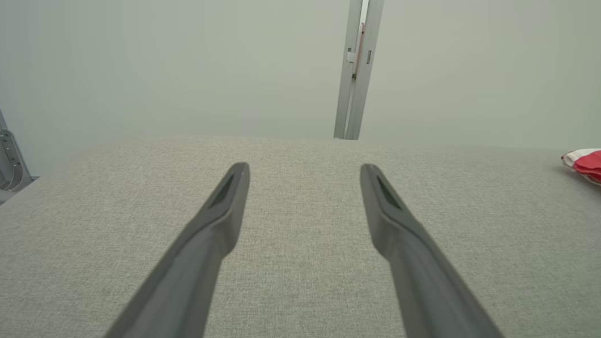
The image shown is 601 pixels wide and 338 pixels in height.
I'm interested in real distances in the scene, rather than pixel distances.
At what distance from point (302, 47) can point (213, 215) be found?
0.73m

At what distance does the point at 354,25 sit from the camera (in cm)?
70.3

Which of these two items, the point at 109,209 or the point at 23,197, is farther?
the point at 23,197

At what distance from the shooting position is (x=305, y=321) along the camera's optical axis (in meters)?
0.22

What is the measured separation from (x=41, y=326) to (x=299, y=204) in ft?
0.81

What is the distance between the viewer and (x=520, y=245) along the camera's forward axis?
11.65 inches

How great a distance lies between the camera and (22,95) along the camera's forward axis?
740mm

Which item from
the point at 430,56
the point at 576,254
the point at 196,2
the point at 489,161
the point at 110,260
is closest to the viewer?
the point at 110,260

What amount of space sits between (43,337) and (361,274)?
25.3cm

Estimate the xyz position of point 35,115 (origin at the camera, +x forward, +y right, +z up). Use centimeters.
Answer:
(77.2, -78.8, 15.9)

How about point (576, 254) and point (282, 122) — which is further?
point (282, 122)

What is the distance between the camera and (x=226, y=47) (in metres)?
0.71

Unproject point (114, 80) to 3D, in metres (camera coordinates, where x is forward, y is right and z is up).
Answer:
(0.736, -0.518, 0.246)

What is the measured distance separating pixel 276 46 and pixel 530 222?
2.123 ft

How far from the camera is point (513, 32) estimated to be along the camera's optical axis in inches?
28.12

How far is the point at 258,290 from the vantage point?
9.31 inches

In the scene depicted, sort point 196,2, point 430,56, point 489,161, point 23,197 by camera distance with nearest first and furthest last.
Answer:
1. point 23,197
2. point 489,161
3. point 196,2
4. point 430,56

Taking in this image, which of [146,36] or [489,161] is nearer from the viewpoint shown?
[489,161]

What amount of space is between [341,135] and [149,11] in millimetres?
617

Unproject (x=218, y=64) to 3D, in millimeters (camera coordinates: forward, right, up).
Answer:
(732, -221, 285)

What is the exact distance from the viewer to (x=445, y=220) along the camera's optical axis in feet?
1.06

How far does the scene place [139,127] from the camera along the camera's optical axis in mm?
810

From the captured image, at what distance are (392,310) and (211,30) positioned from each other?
72.7cm
